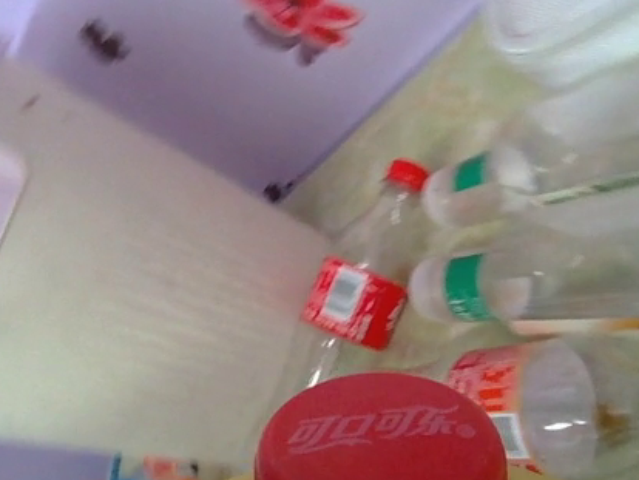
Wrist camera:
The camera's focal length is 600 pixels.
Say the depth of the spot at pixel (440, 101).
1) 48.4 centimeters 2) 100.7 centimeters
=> 1
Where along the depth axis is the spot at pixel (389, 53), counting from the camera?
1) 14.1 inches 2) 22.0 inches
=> 2
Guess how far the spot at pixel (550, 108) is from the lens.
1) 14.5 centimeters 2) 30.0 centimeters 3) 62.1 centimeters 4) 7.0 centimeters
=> 2
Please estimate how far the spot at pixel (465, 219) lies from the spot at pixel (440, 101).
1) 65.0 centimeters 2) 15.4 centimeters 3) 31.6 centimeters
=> 2
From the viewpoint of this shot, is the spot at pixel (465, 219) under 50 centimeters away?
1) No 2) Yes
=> 2
